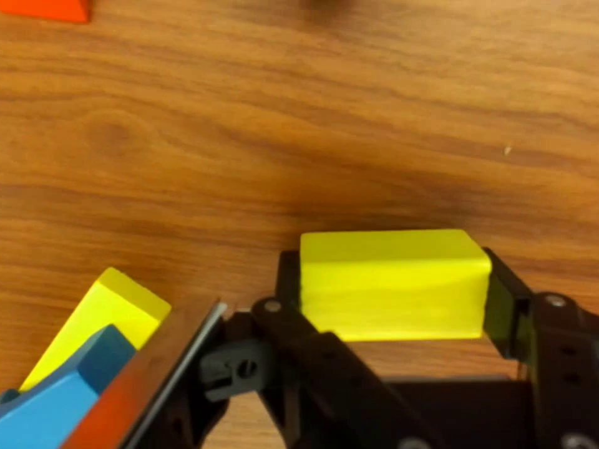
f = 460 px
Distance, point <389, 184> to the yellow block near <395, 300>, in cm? approx 4.5 cm
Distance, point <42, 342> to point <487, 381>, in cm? approx 17.5 cm
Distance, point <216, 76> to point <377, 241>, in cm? approx 7.9 cm
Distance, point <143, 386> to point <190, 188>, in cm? approx 9.2 cm
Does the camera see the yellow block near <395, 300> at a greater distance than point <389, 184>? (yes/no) no
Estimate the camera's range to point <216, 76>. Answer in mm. Roughly 158 mm.
